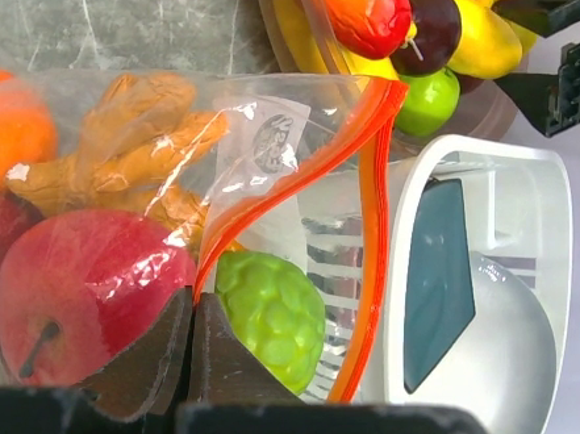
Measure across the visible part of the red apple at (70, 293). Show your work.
True size ≈ 7.6 cm
Opposite edges: (3, 350), (155, 223)
Size in the image = √((155 - 3)² + (350 - 223)²) = 198 px
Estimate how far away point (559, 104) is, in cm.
44.4
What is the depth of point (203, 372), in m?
0.087
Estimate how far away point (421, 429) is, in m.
0.032
